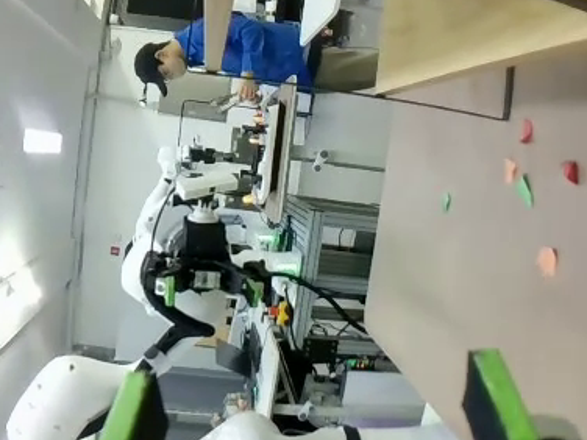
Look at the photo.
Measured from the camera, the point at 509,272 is 2 feet away.
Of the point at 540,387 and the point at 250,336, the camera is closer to the point at 540,387.
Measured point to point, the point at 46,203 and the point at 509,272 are 15 feet apart.
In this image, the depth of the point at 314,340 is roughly 7 feet.
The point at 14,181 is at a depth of 12 feet.
